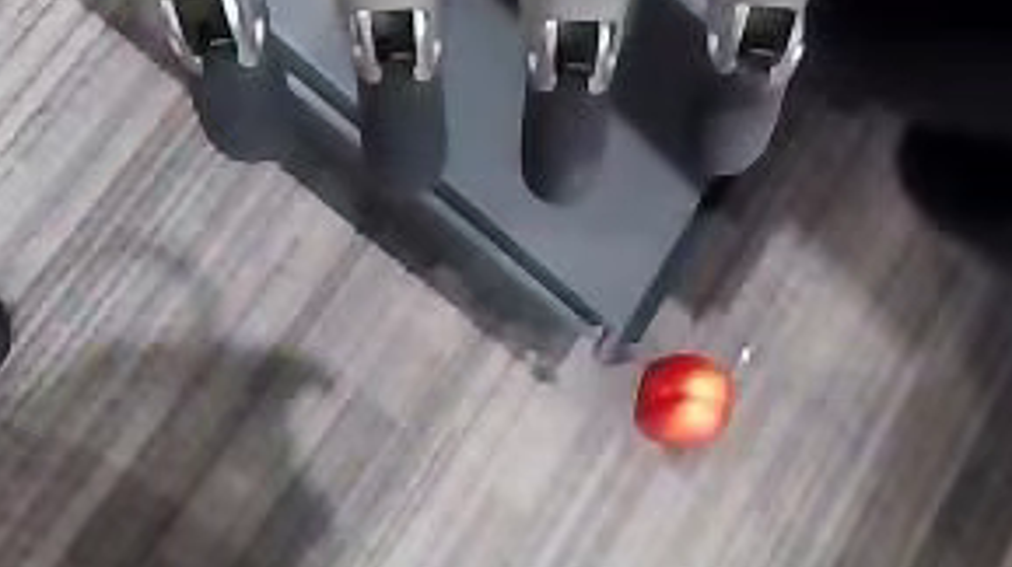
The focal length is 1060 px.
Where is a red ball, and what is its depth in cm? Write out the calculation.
Position in the image: (681, 397)
Edges: (635, 402), (733, 402)
Size in pixels = 733 - 635 = 98 px
Physical size: about 6.6 cm
Depth = focal length * physical size / size in pixels = 1060 * 6.6 / 98 = 71.4 cm
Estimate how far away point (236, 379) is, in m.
0.642
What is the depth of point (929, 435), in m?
0.870
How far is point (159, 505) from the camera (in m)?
0.623
